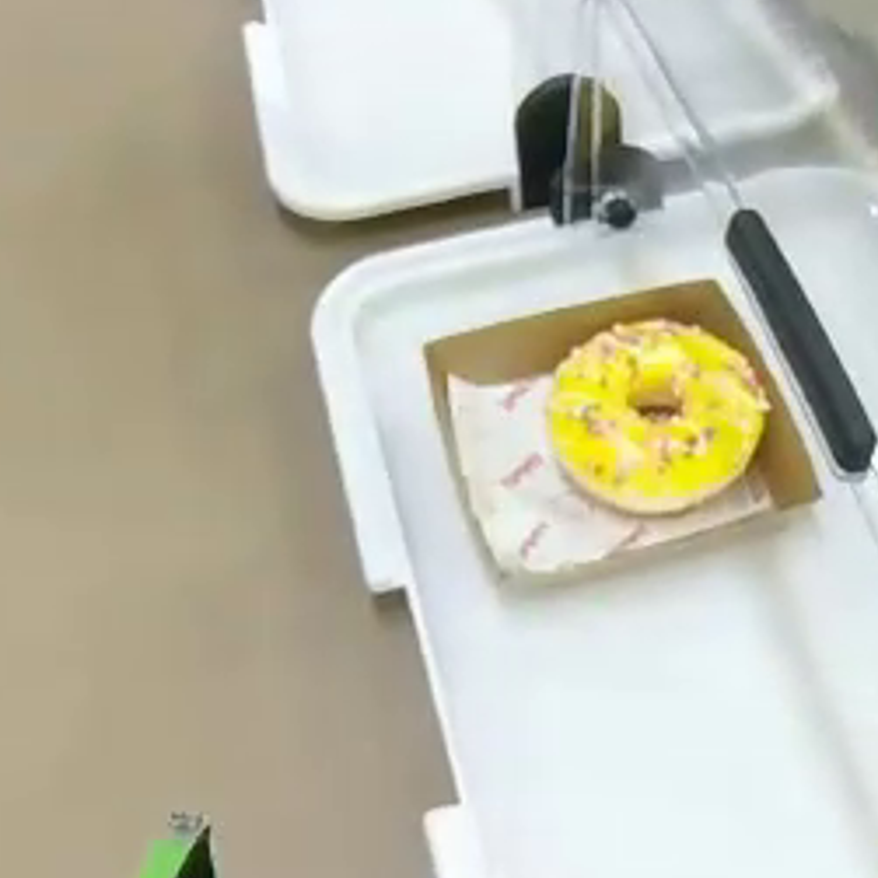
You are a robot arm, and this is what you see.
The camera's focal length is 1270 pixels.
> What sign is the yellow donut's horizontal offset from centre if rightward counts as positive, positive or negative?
Positive
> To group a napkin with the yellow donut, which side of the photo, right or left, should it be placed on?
Right
